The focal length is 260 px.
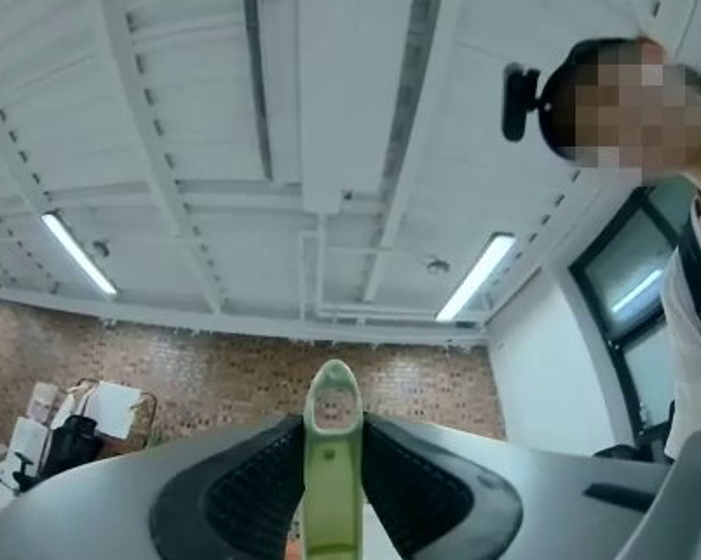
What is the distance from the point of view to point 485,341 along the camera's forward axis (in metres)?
3.225

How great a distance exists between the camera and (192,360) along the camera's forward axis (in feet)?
8.689

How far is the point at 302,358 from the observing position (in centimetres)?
288.5

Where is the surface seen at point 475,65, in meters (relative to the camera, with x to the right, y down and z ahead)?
(0.784, -1.300, 1.287)

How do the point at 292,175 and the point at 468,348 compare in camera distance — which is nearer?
the point at 292,175

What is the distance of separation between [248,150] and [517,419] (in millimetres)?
3623

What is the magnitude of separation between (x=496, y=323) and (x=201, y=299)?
379.7 cm

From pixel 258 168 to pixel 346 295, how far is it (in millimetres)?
1743

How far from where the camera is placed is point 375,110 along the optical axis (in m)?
1.249

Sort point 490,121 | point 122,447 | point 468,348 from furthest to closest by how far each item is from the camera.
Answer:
1. point 468,348
2. point 122,447
3. point 490,121

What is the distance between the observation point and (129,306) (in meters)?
2.891

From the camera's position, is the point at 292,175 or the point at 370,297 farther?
the point at 370,297

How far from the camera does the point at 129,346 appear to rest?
2.580 meters

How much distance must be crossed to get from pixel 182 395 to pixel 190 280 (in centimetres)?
133.8

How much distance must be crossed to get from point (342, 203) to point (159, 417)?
2.862m

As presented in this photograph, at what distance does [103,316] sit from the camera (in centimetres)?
271.4

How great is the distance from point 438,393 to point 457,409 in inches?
11.20

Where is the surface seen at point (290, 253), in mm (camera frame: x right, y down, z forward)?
(-587, -259, 2527)

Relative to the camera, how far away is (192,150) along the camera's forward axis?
1.641 meters

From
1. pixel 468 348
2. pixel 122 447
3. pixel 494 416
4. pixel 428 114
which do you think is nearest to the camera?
pixel 428 114

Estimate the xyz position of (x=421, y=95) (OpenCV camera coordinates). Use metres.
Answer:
(0.411, -1.032, 1.295)

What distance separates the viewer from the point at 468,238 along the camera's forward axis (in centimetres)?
241.2

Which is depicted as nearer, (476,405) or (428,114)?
(428,114)
